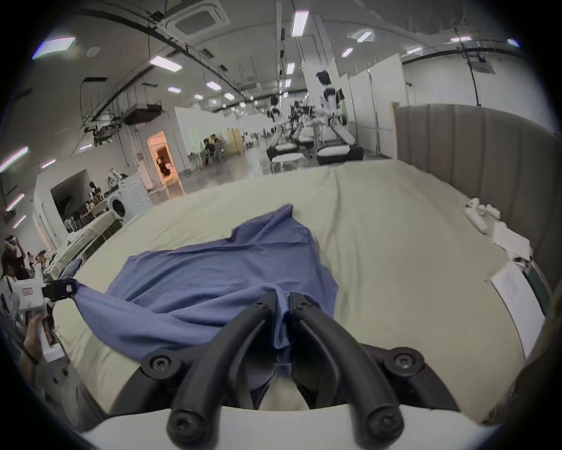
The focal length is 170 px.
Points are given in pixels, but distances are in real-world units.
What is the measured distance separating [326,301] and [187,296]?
0.818 feet

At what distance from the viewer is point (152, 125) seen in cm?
511.5

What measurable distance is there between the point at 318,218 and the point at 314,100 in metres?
6.029

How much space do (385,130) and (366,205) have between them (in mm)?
2902

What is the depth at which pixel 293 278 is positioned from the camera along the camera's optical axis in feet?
0.914

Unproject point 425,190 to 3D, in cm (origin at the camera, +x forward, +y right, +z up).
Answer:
(45.2, 52.8, 12.8)

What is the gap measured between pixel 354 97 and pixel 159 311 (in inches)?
176.02

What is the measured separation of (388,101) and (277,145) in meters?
2.528

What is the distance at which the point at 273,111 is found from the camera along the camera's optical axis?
10.134ft

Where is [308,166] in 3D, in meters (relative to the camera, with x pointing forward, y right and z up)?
(2.846, 0.501, 1.050)

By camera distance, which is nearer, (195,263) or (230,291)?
(230,291)

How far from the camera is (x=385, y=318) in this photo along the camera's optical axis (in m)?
0.183

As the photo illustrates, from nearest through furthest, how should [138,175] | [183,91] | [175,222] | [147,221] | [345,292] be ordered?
[345,292], [175,222], [147,221], [138,175], [183,91]

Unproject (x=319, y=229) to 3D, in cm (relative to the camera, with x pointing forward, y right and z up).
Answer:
(39.8, 9.3, -1.1)

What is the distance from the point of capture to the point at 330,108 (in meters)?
1.840

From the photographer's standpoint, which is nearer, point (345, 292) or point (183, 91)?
point (345, 292)

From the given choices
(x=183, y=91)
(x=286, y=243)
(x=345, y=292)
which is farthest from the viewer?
(x=183, y=91)

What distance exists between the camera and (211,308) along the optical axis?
0.196m

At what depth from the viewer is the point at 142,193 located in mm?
2223

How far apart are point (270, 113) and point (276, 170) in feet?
8.485

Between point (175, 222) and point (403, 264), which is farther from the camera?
point (175, 222)

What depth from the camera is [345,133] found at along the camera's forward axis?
210.7 cm

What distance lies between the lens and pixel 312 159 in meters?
3.297
